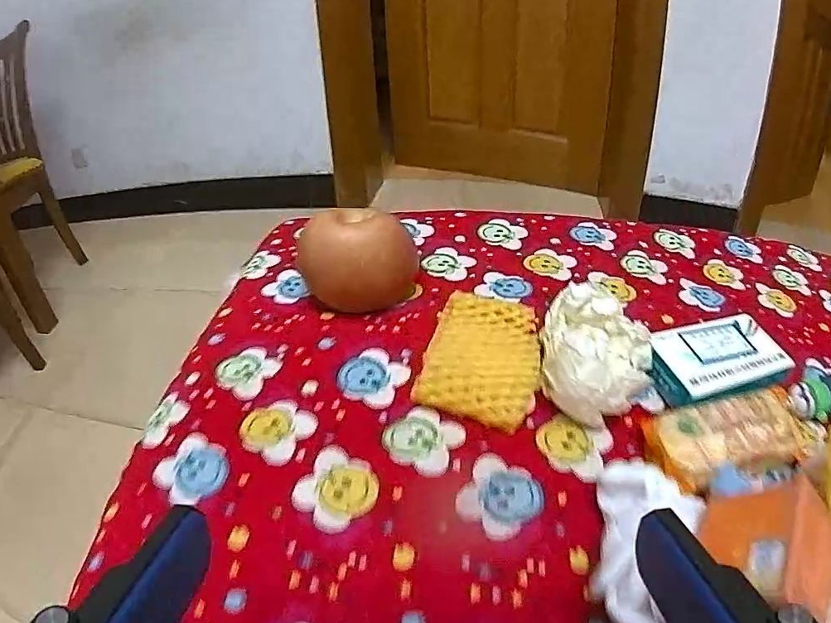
[request] The round reddish apple — how wide is it in reality?
Options: 76 millimeters | 151 millimeters | 20 millimeters | 39 millimeters
[reply] 76 millimeters
